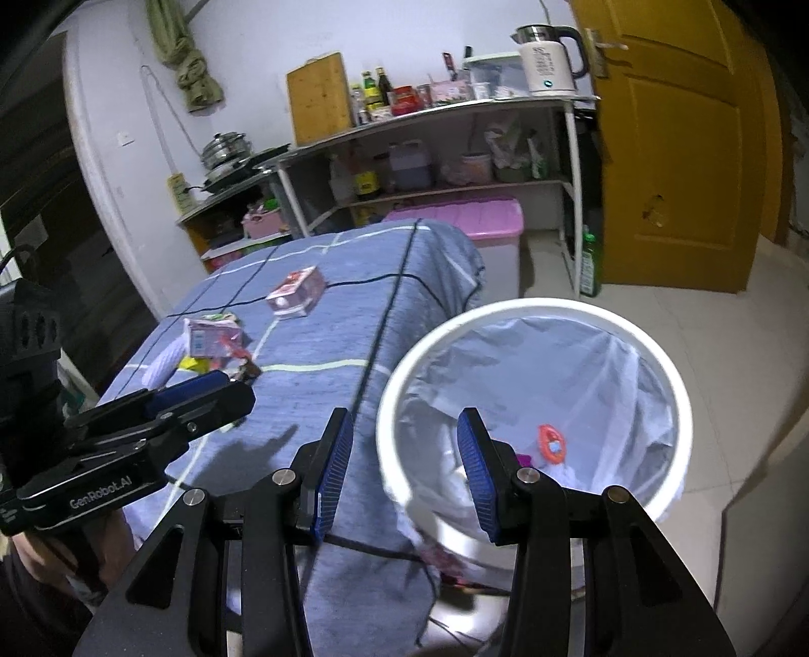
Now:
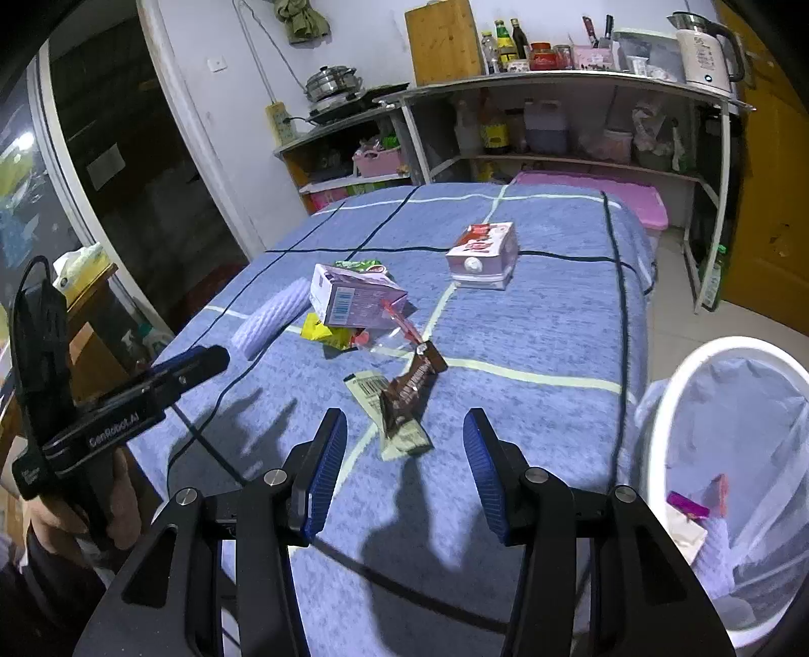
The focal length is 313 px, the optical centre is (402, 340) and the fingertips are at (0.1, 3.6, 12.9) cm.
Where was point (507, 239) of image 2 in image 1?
[308, 279]
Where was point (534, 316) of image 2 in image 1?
[319, 328]
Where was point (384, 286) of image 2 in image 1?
[225, 327]
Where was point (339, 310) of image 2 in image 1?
[197, 346]
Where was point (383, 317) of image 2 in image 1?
[226, 348]
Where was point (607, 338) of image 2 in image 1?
[365, 331]
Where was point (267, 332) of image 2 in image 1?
[164, 372]
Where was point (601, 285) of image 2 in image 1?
[377, 295]
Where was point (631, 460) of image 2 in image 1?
[374, 409]
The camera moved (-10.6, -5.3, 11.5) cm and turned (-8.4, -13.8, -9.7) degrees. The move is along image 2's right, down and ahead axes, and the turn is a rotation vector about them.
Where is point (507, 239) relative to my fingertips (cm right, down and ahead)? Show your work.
Match in image 1: (308, 279)
Lens distortion: too large to triangulate
Depth ≈ 26.6 cm
Right of the camera ≈ 9.7 cm
Down from the camera ≈ -9.3 cm
Offset = (right, down, depth) - fingertips = (9.7, -9.3, 26.6) - (0.1, 3.6, 12.9) = (9.6, -12.9, 13.7) cm
Between the fingers? no
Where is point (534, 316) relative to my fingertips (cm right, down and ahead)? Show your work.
Match in image 1: (319, 328)
Lens distortion: too large to triangulate
Depth ≈ 22.9 cm
Right of the camera ≈ 10.3 cm
Down from the camera ≈ -1.8 cm
Offset = (right, down, depth) - fingertips = (10.3, -1.8, 22.9) - (0.1, 3.6, 12.9) = (10.2, -5.4, 10.0) cm
Between the fingers? no
